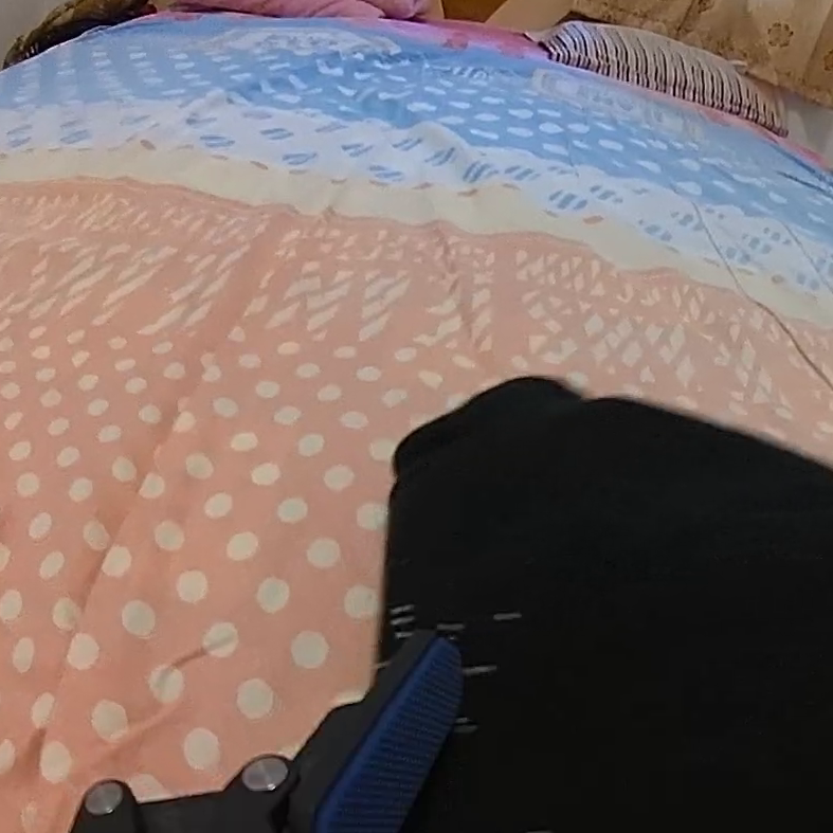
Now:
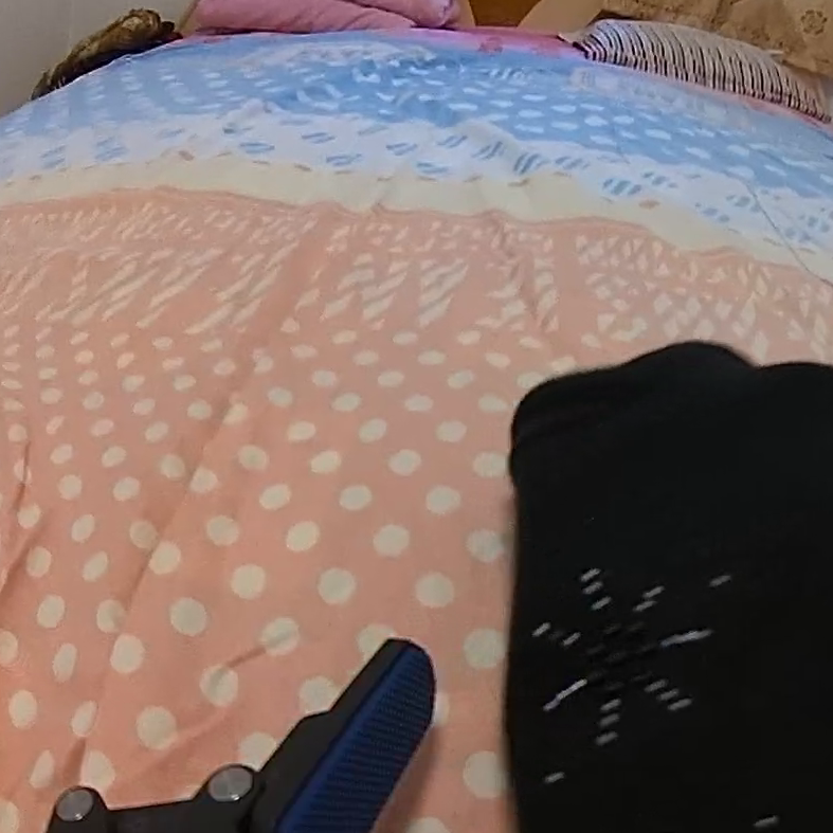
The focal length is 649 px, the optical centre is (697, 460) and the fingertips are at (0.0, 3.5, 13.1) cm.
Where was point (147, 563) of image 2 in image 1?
[100, 564]
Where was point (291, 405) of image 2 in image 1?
[235, 415]
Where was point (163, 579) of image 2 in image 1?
[115, 580]
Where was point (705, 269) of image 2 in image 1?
[640, 290]
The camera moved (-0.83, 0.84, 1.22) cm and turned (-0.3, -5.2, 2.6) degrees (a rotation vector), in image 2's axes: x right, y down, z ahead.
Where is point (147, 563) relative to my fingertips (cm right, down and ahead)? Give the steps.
Match in image 1: (100, 564)
Lens distortion: too large to triangulate
Estimated depth ≈ 12.4 cm
Right of the camera ≈ -14.6 cm
Down from the camera ≈ 2.7 cm
From the fingertips = (right, down, depth) - fingertips = (-14.6, 2.7, 12.4) - (0.0, 3.5, 13.1) = (-14.6, -0.8, -0.7) cm
Would the fingertips close on that exact spot? no
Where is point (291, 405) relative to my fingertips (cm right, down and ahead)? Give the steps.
Match in image 1: (235, 415)
Lens distortion: too large to triangulate
Estimated depth ≈ 18.3 cm
Right of the camera ≈ -13.4 cm
Down from the camera ≈ -1.8 cm
From the fingertips = (right, down, depth) - fingertips = (-13.4, -1.8, 18.3) - (0.0, 3.5, 13.1) = (-13.4, -5.3, 5.2) cm
Would the fingertips close on that exact spot? no
